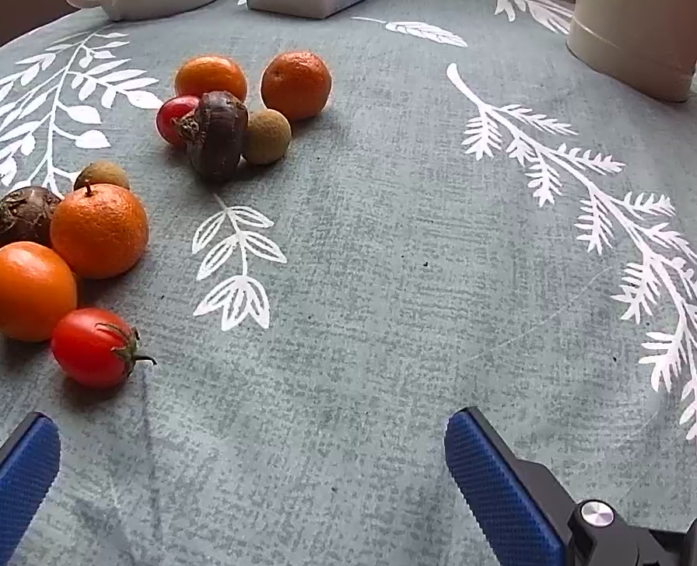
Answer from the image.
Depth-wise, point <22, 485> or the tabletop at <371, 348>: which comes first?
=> Point <22, 485>.
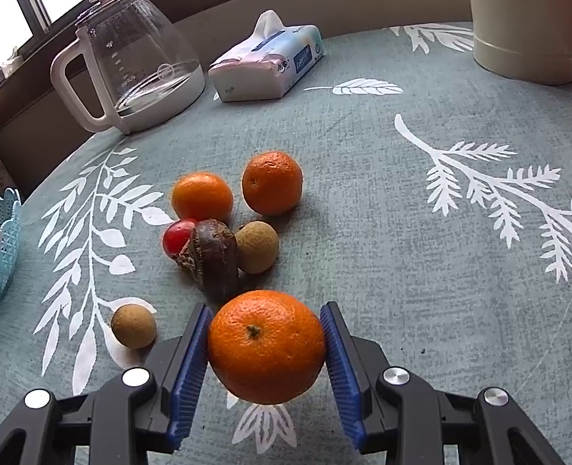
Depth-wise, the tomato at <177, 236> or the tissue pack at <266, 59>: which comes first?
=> The tomato.
